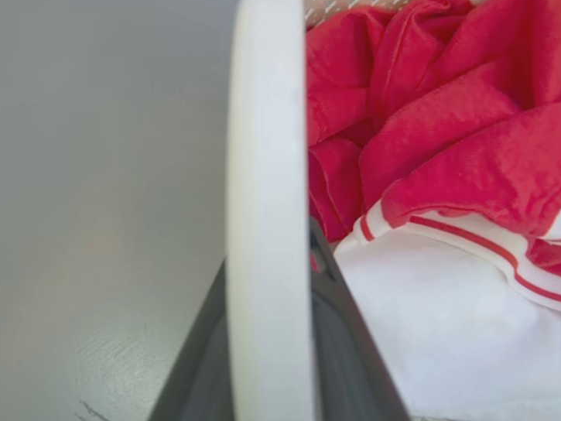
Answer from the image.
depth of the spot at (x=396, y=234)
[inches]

6.1 inches

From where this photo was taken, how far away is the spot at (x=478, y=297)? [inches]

6.1 inches

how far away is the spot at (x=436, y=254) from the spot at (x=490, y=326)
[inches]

1.5 inches

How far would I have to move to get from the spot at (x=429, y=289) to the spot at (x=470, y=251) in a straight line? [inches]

0.9 inches

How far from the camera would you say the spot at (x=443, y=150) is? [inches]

5.5 inches

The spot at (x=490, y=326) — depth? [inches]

6.2 inches

